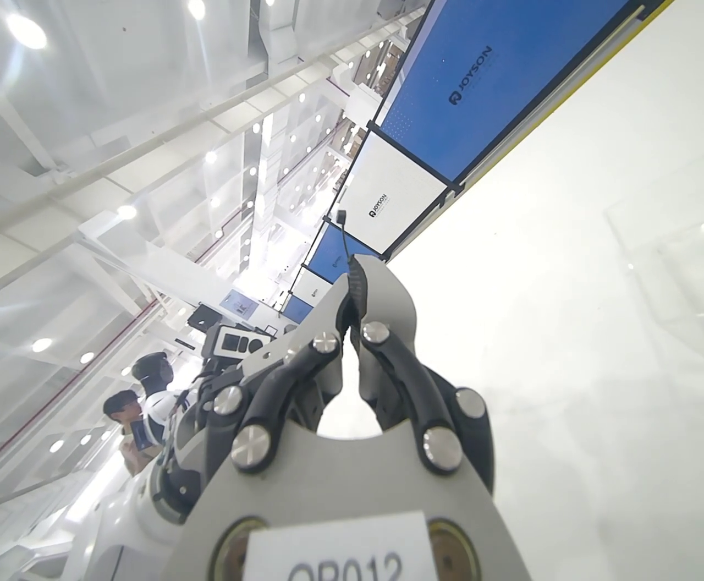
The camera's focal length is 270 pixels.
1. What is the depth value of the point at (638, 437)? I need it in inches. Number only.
4.8
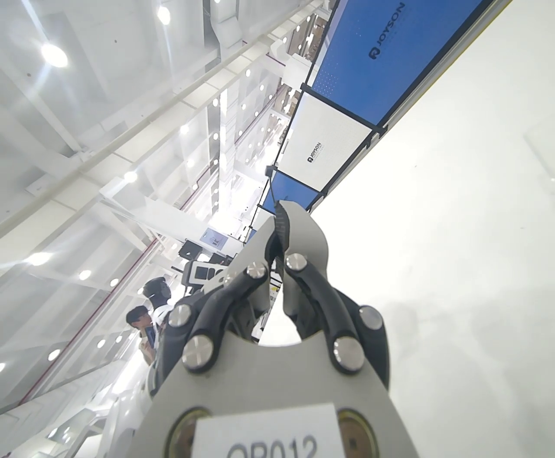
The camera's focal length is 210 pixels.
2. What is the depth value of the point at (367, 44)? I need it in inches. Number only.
71.3
